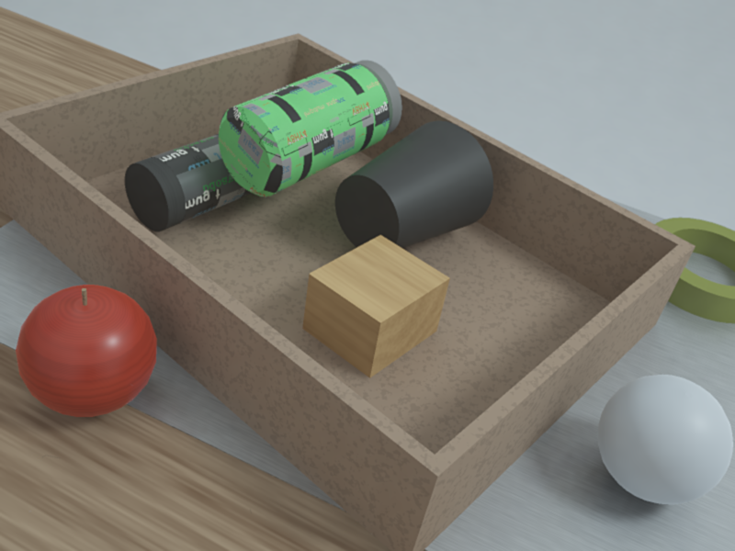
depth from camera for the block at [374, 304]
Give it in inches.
About 20.1 in
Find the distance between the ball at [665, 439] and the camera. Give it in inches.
About 17.5 in
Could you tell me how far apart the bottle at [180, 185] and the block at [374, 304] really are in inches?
About 7.0 in
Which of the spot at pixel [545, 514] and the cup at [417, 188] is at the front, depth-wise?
The spot at pixel [545, 514]
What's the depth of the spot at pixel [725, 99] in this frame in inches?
About 103.7 in
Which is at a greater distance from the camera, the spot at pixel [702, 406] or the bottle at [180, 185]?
The bottle at [180, 185]
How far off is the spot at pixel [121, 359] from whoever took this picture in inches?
About 17.3 in
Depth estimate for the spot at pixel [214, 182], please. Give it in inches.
About 23.9 in
